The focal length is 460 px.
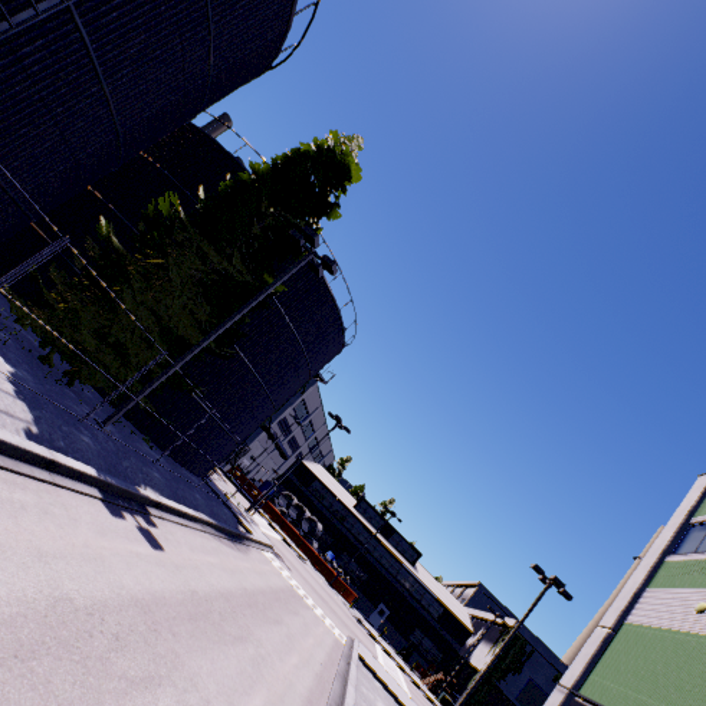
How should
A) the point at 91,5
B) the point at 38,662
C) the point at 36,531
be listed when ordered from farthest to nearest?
the point at 91,5 → the point at 36,531 → the point at 38,662

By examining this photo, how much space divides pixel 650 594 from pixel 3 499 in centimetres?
1870

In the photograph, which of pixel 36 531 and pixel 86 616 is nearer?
pixel 86 616

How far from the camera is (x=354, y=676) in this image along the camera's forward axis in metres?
16.4

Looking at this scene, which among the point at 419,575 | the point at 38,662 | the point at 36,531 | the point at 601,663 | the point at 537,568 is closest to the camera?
the point at 38,662

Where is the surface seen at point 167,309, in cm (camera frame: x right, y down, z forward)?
(-683, -153, 1684)

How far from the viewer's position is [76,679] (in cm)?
470

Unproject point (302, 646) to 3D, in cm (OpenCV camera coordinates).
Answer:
(-170, 980, 1483)

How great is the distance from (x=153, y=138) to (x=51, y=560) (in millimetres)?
12895

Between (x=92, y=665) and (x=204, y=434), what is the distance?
1965 centimetres

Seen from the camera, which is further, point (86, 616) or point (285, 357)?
point (285, 357)

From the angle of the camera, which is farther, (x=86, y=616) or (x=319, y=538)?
(x=319, y=538)

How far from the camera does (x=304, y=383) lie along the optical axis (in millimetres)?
29942

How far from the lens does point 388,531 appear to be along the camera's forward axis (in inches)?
2385

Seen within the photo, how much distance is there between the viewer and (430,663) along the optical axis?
5117cm

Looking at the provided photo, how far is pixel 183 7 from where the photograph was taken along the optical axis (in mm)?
10747

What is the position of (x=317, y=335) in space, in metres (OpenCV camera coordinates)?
(-2.14, -0.92, 26.79)

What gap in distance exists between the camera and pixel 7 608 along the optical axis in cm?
470

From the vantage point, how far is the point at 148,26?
10430 millimetres

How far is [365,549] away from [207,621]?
51.4m

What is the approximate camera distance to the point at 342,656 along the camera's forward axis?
19.4 meters

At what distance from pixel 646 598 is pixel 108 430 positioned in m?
19.1

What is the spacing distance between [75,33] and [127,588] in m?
10.6
